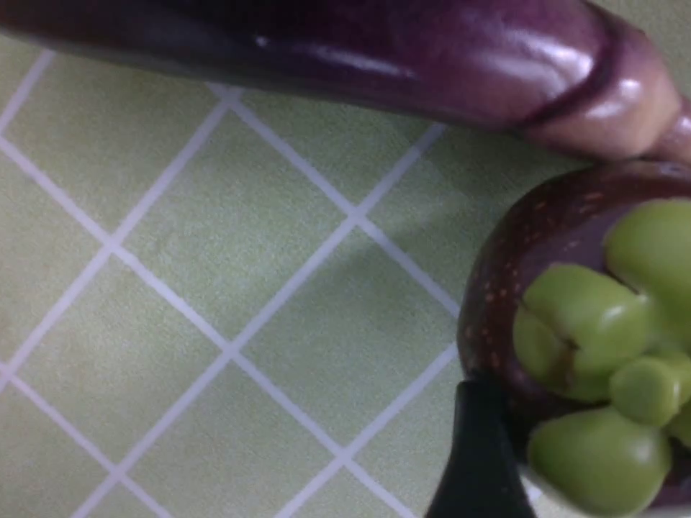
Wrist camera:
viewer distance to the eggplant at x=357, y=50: 4 inches.
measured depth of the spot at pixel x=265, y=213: 6 inches.
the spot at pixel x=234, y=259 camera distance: 6 inches.
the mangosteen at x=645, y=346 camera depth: 3 inches.
